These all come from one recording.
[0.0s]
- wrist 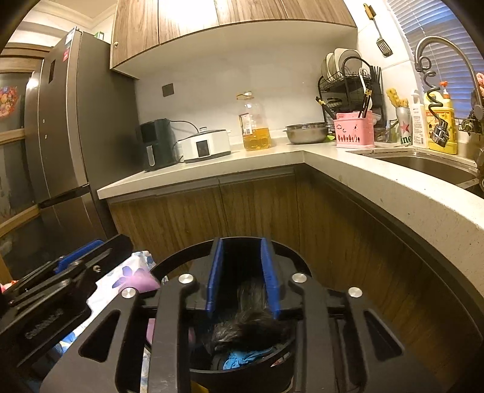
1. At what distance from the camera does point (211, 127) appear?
1164 millimetres
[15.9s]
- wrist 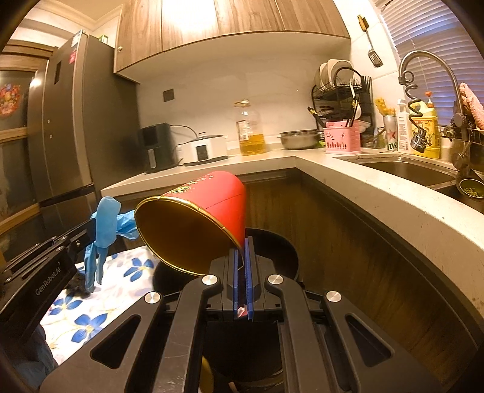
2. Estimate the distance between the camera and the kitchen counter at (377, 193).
219 millimetres
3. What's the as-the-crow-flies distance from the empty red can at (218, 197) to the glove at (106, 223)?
96 millimetres
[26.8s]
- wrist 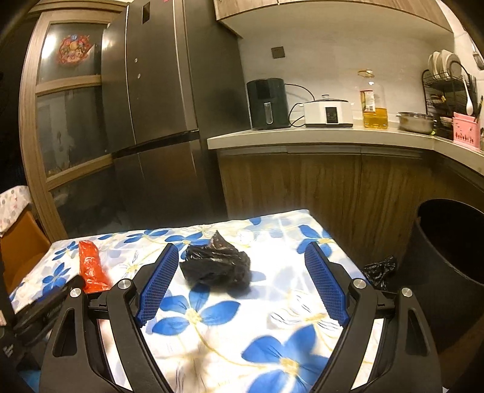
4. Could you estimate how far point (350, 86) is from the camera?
870 millimetres
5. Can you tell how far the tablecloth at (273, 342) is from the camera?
141 millimetres
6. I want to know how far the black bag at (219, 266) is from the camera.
195 millimetres
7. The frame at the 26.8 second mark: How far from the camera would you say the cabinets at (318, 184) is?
693 millimetres
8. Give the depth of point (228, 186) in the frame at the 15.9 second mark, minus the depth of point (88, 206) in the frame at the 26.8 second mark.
-753 millimetres
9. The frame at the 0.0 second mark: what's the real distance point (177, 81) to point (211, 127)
443 millimetres
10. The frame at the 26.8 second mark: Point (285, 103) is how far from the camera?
950 millimetres
